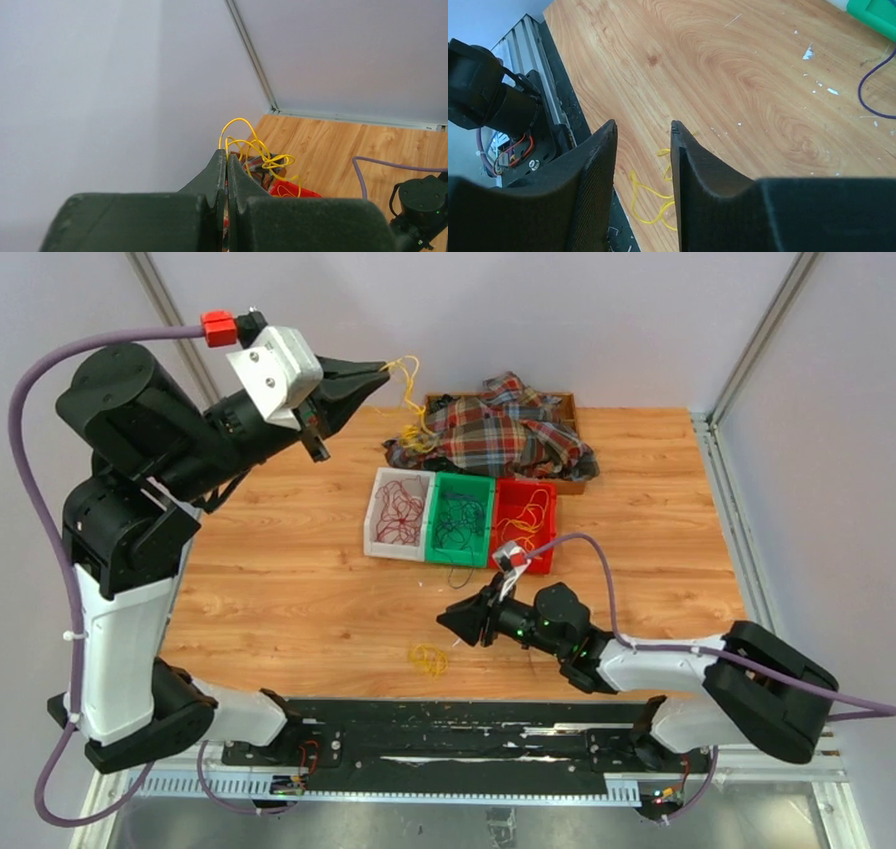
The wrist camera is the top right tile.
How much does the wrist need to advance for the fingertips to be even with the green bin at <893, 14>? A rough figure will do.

3 inches in the pointing direction.

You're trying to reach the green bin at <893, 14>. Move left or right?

Right, that's it.

